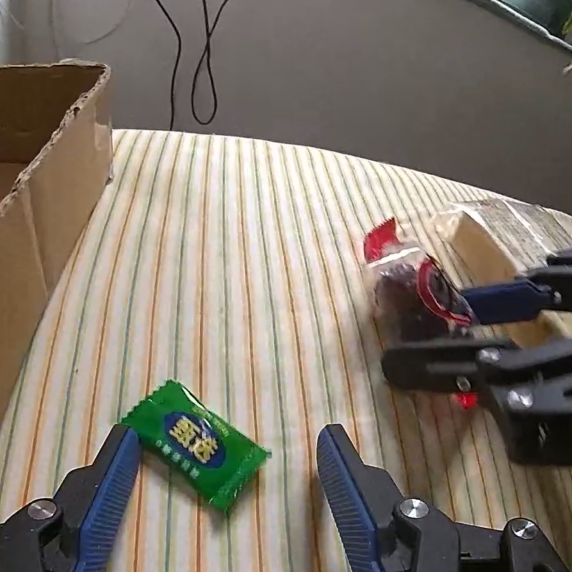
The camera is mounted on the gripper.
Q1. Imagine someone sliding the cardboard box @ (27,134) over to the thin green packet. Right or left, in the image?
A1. Right

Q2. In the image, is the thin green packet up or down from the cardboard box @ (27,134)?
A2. Down

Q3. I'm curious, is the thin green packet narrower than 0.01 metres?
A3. No

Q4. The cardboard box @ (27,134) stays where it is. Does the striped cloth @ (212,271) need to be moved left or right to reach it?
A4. Left

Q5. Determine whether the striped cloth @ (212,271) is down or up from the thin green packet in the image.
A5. Up

